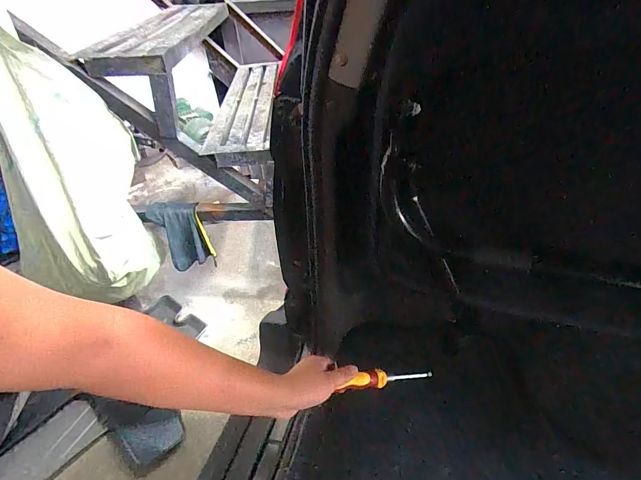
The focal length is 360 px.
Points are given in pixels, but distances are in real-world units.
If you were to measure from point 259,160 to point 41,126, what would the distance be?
1.888ft

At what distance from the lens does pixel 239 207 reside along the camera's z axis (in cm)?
127.4

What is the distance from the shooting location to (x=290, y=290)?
0.713 metres

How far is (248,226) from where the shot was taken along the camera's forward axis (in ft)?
6.686

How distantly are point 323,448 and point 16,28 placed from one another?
3.897 feet

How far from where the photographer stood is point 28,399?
1.252m

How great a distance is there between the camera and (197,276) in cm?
175.5

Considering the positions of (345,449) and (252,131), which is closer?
(345,449)

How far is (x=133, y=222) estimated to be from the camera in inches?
46.51

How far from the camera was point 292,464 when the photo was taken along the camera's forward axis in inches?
22.18

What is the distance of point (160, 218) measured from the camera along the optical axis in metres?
1.301

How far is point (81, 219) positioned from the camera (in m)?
1.009

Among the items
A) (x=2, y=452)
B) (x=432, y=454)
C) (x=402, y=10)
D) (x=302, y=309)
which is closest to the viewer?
(x=402, y=10)

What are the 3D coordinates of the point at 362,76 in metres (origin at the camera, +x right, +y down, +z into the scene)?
(0.042, -0.163, 0.361)

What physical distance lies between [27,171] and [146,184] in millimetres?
800

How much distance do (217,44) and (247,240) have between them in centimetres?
98.1

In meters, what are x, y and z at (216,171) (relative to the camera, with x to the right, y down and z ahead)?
(-0.336, -0.221, 1.173)

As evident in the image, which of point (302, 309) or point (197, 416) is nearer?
point (302, 309)

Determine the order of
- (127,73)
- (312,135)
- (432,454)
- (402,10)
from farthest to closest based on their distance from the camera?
(127,73), (432,454), (312,135), (402,10)

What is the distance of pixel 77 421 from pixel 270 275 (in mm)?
919

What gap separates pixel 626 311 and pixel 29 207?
51.65 inches

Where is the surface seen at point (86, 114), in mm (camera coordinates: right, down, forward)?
(-633, -340, 977)

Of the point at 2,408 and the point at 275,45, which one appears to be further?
the point at 275,45
